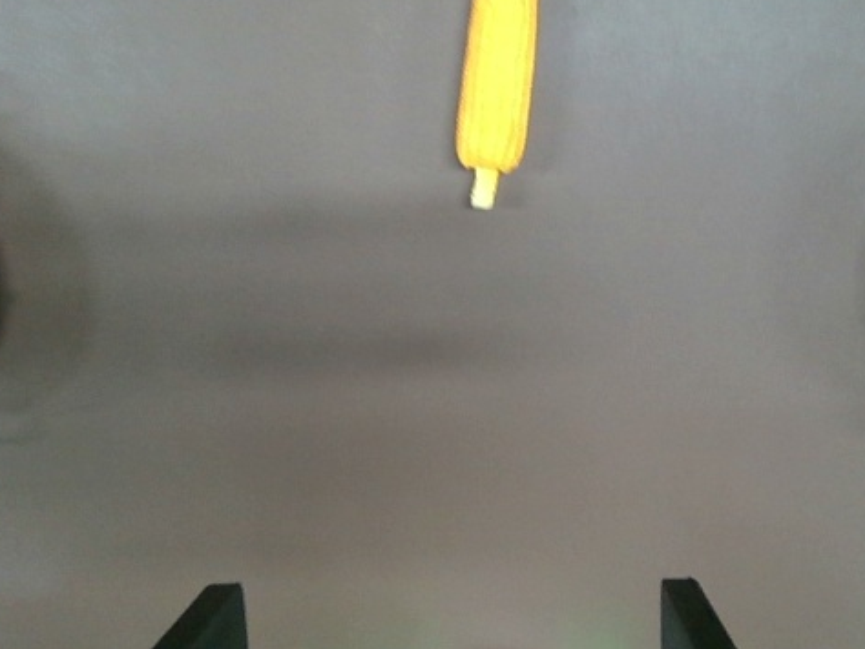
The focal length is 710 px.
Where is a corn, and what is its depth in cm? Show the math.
Location: (504, 15)
Edge pixels: (468, 48), (534, 54)
Apparent size = √((534 − 468)² + (54 − 48)²) = 66 px
True size ≈ 4.5 cm
Distance = focal length × true size / apparent size = 710 × 4.5 / 66 = 48.4 cm
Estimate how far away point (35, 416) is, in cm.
62.5
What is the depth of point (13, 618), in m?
0.697
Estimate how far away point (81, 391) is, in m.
0.616
